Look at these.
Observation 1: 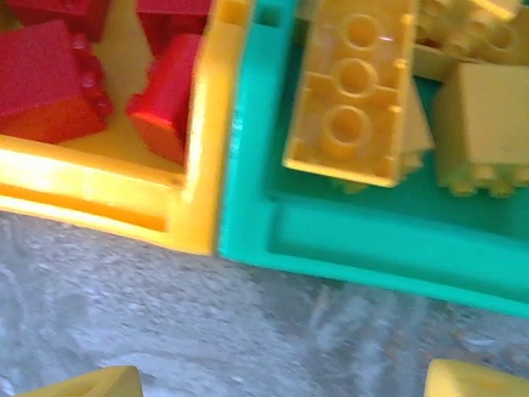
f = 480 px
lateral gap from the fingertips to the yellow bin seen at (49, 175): Left 7.3 centimeters
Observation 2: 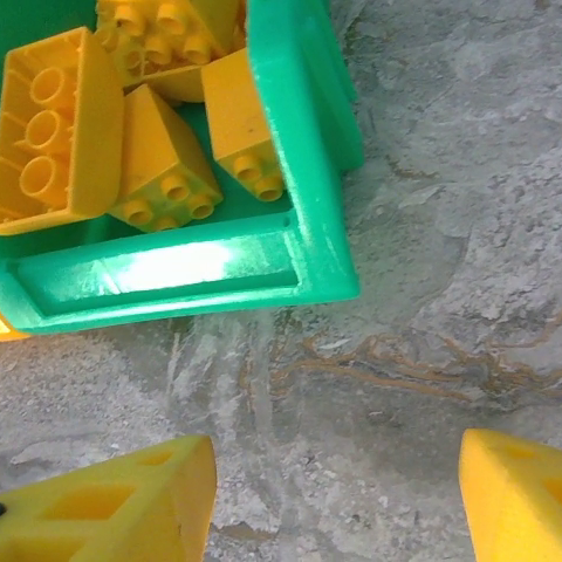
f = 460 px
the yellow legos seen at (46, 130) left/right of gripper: Left
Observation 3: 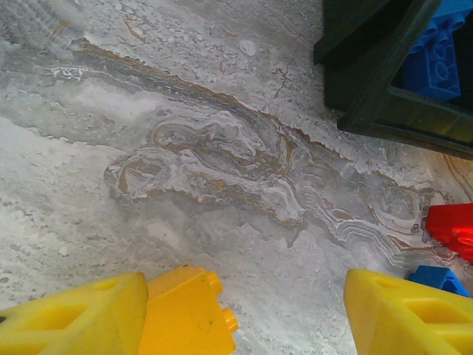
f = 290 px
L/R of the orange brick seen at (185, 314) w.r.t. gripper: Left
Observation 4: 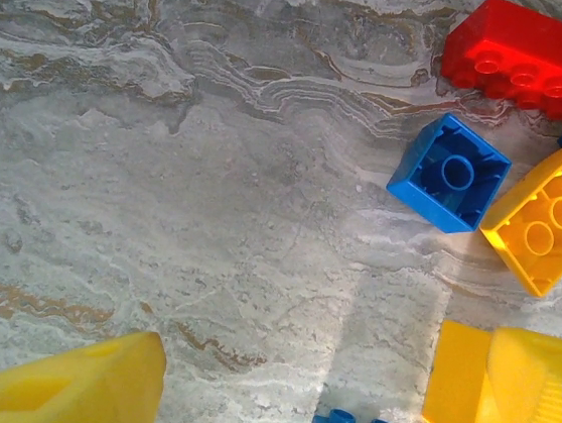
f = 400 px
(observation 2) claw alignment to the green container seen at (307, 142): Left 0.7 centimeters, up 5.7 centimeters
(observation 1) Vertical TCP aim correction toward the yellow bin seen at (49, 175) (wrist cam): Up
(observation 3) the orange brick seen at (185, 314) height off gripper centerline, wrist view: Down 1.6 centimeters
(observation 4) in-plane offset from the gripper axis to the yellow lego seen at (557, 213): Right 9.3 centimeters, up 0.1 centimeters
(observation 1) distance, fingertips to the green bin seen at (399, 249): 7.0 centimeters
